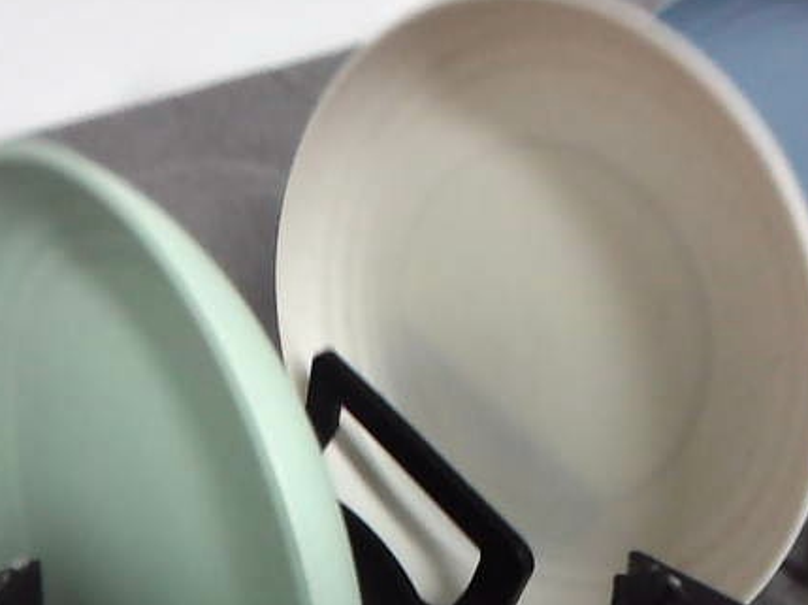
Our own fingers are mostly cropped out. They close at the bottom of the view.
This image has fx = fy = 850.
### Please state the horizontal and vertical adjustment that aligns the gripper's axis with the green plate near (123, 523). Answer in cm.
The gripper should go 5.1 cm left and 2.7 cm down.

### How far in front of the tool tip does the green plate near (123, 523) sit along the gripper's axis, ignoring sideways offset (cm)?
7.1 cm ahead.

